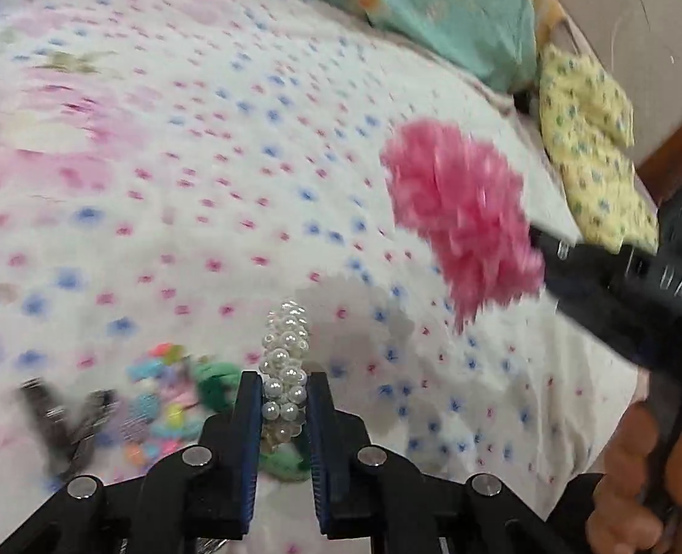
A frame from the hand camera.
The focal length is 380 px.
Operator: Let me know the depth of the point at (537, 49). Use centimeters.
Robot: Its depth is about 69.6 cm.
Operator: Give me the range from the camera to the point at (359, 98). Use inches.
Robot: Roughly 15.1 in.
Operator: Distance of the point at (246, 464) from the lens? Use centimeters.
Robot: The camera is 7.4 cm from the point at (246, 464).
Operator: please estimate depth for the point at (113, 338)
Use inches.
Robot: The camera is 6.7 in from the point at (113, 338).
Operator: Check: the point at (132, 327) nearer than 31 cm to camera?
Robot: yes
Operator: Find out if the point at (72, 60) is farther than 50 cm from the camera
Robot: no
